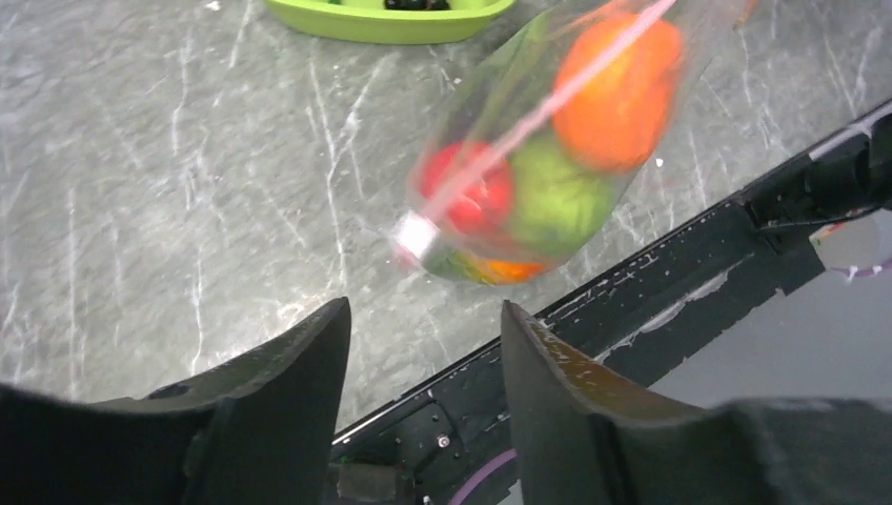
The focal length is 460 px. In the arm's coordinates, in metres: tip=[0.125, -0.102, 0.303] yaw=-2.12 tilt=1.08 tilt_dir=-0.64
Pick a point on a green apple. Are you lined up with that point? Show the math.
Green apple: pixel (568, 218)
Where the gripper would land, going straight down: (384, 330)
Error right in the image ≈ 0.103 m
Error up in the image ≈ 0.065 m
Image right, in the arm's axes = (cos(yaw), sin(yaw)) = (cos(-2.12), sin(-2.12)) = (-0.522, -0.853)
Image up, in the arm's axes = (-sin(yaw), cos(yaw)) = (0.853, -0.522)
Move = error right * image right + error up * image up = 0.103 * (-0.522, -0.853) + 0.065 * (0.853, -0.522) = (0.002, -0.122) m
New position = tip + move = (0.125, -0.102) + (0.002, -0.122) = (0.127, -0.224) m
Length of the move = sqrt(0.002^2 + (-0.122)^2) = 0.122 m
Lined up (within 0.02 m)? 0.122 >= 0.02, so no
